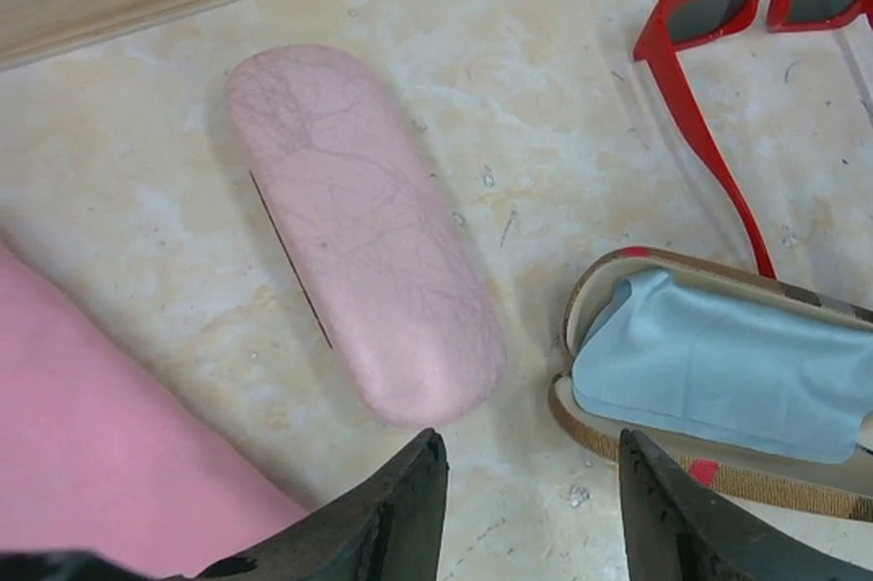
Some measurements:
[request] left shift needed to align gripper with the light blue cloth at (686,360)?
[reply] nope
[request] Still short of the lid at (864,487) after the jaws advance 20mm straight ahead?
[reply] yep
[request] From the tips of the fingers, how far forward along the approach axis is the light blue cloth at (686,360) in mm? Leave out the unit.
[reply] 93
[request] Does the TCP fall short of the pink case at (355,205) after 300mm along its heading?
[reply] nope
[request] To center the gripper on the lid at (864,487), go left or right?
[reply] right
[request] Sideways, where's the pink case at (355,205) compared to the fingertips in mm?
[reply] 65 to the left
